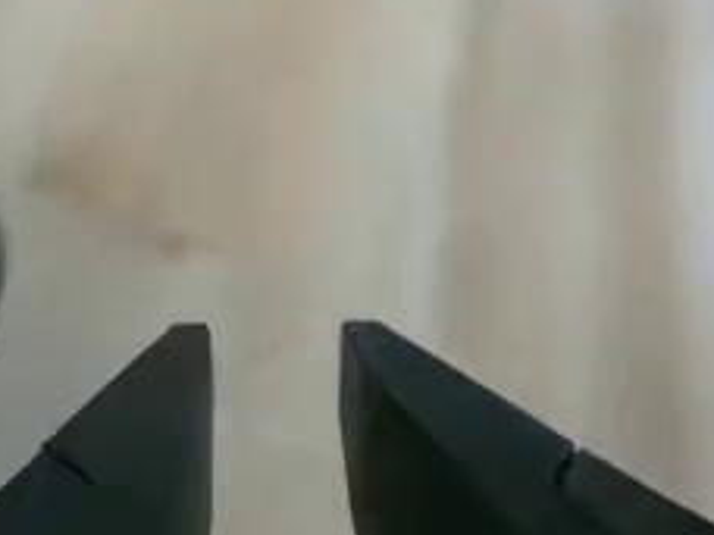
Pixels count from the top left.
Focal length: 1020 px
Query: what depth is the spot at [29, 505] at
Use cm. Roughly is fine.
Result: 6 centimeters from the camera.
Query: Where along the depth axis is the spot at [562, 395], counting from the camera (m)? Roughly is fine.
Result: Estimated at 0.23 meters.
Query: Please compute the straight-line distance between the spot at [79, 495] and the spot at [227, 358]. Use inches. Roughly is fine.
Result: It comes to 5 inches.
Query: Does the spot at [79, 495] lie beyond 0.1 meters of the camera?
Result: No
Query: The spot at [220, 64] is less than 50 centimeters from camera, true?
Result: Yes
